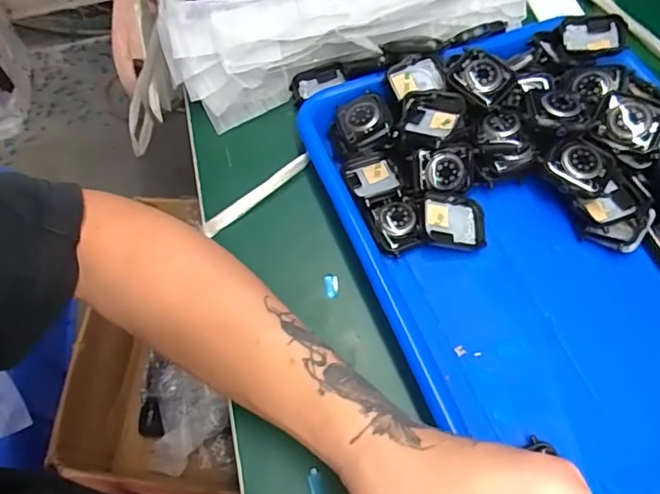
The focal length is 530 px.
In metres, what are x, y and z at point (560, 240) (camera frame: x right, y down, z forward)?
(0.150, -0.004, 0.352)

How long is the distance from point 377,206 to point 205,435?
0.73 meters

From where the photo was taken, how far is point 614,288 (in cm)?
33.9

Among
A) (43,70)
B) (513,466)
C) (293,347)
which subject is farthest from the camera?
(43,70)

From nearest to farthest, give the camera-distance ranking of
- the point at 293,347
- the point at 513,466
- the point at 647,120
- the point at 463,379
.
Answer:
the point at 513,466 → the point at 293,347 → the point at 463,379 → the point at 647,120

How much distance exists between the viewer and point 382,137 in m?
0.37

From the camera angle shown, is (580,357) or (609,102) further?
(609,102)

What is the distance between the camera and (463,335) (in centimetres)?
32.7

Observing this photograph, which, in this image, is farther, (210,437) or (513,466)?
(210,437)

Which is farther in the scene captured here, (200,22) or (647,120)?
(200,22)

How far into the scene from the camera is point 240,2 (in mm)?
380

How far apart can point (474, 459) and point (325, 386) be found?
0.07 m

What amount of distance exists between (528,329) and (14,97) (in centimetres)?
141.8

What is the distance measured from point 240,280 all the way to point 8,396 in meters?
0.63

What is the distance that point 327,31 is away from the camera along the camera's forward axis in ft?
1.27

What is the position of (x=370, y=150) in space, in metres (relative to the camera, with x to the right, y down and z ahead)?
(0.028, -0.067, 0.374)

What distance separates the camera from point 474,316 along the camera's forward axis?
0.33 metres

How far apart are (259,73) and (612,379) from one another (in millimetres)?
314

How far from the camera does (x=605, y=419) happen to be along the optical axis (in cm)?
30.7

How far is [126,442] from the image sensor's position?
948 mm

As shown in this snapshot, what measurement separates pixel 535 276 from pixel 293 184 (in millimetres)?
175

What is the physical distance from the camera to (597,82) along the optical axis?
37.5 cm

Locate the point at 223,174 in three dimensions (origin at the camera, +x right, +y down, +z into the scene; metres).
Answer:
(-0.080, -0.054, 0.399)
